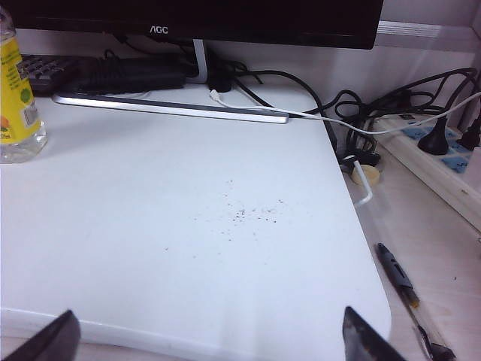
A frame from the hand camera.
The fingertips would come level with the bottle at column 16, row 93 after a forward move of 232 mm.
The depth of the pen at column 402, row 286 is 287 mm.
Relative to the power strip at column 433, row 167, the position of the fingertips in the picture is lower.
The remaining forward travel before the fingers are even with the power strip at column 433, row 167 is 306 mm.
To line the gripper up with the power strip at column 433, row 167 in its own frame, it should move 232 mm right and 124 mm down.
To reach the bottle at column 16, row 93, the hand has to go left.
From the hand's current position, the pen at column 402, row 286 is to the right.
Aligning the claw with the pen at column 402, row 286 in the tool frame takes 138 mm right and 144 mm down.
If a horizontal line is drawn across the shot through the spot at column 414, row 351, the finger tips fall above it.
